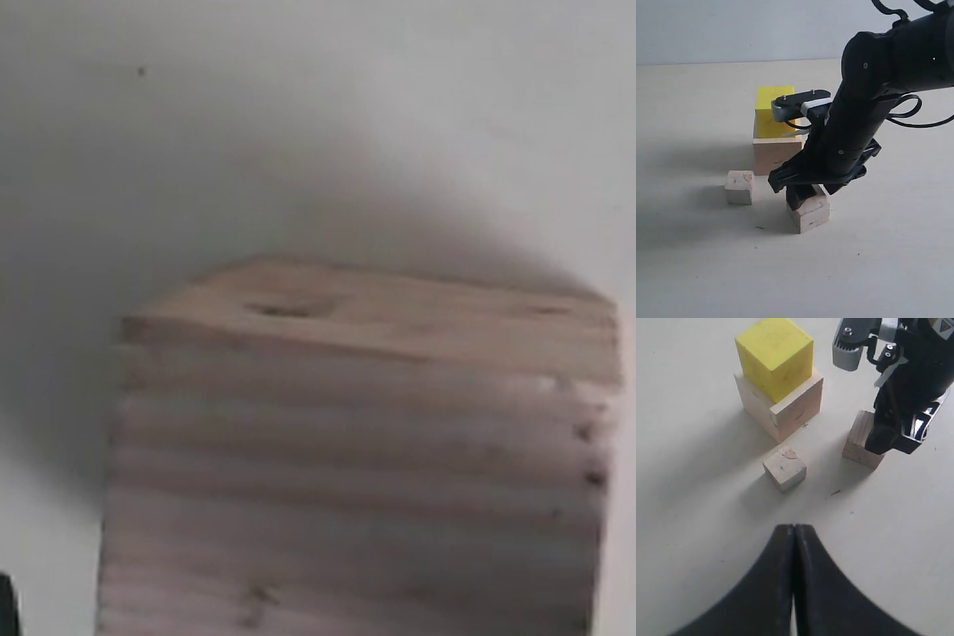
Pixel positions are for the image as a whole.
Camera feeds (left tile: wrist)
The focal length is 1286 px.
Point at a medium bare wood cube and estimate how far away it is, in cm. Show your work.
Pixel: (352, 563)
Endpoints: (102, 528), (598, 577)
Apparent span = sqrt((598 - 102)^2 + (577 - 528)^2) = 498 px
Actual span: about 5.0 cm
Depth = focal length * actual span / apparent span = 1286 * 5.0 / 498 = 12.9 cm
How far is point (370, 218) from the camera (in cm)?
17.3
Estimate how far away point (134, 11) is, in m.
0.176
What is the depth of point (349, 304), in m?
0.148
